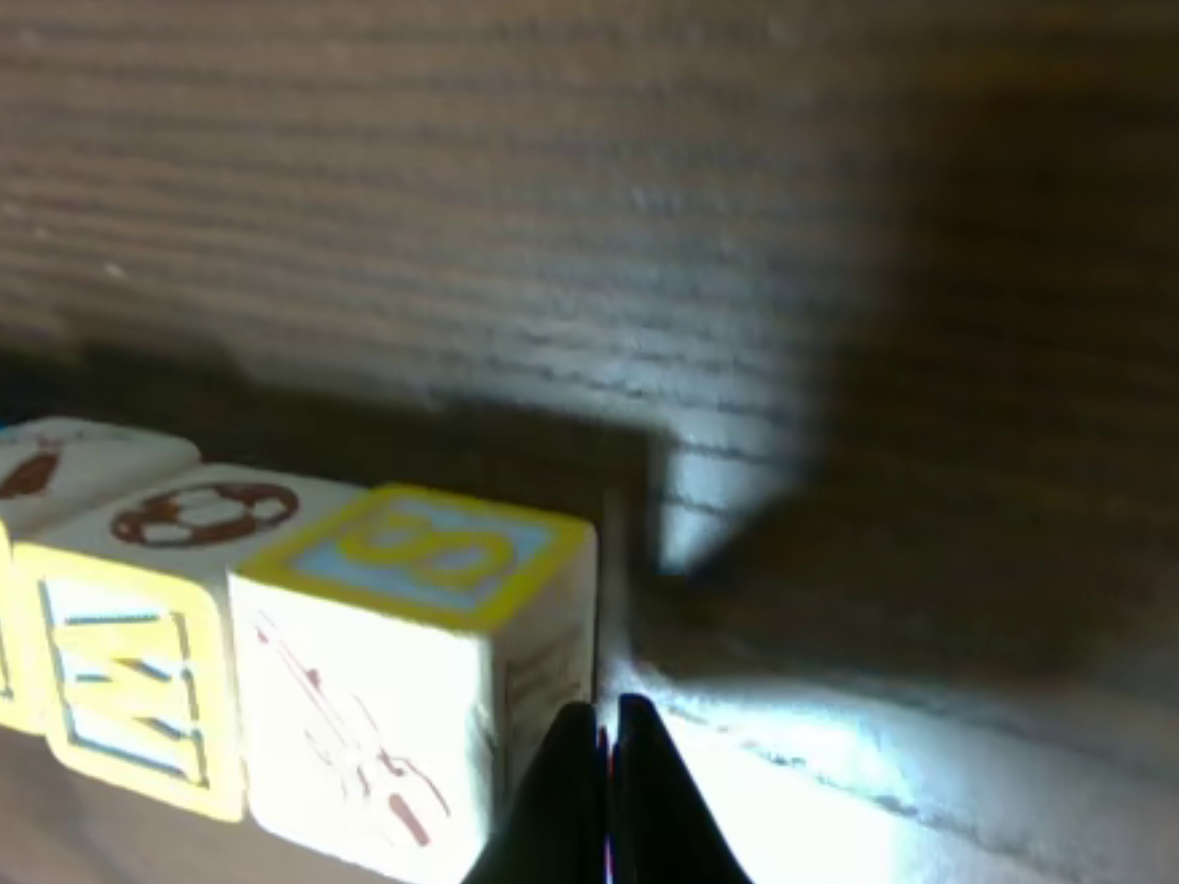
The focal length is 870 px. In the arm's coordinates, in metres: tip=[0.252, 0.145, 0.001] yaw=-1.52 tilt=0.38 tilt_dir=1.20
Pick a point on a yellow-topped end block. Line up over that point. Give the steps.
Yellow-topped end block: pixel (422, 579)
Spot straight below the gripper: (631, 703)
Gap right in the image ≈ -0.015 m
Gap up in the image ≈ 0.024 m
Image right, in the arm's axes = (cos(yaw), sin(yaw)) = (cos(-1.52), sin(-1.52)) = (0.051, -0.999)
Image up, in the arm's axes = (-sin(yaw), cos(yaw)) = (0.999, 0.051)
Move = gap right × image right + gap up × image up = -0.015 × (0.051, -0.999) + 0.024 × (0.999, 0.051) = (0.023, 0.016) m
Target = tip + move = (0.252, 0.145) + (0.023, 0.016) = (0.275, 0.161) m
Distance to move = √(0.023² + 0.016²) = 0.028 m
Lined up before the move (within 0.02 m)? 0.028 ≥ 0.02, so no
